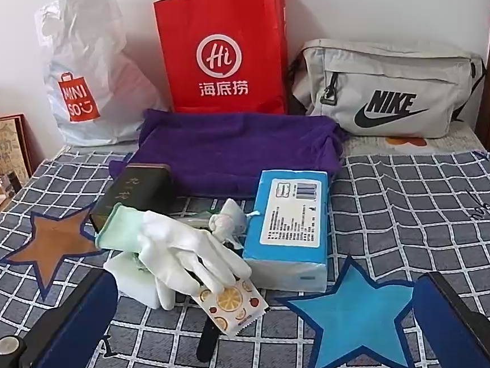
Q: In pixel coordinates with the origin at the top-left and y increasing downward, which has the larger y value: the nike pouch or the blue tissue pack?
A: the blue tissue pack
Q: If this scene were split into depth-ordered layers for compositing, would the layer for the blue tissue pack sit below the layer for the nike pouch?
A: no
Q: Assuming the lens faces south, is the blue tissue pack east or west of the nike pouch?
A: east
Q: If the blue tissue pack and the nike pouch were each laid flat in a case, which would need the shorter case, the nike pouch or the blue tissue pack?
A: the blue tissue pack
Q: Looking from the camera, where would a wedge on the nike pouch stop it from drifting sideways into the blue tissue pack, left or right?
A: left
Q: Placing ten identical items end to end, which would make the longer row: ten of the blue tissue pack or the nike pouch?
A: the nike pouch
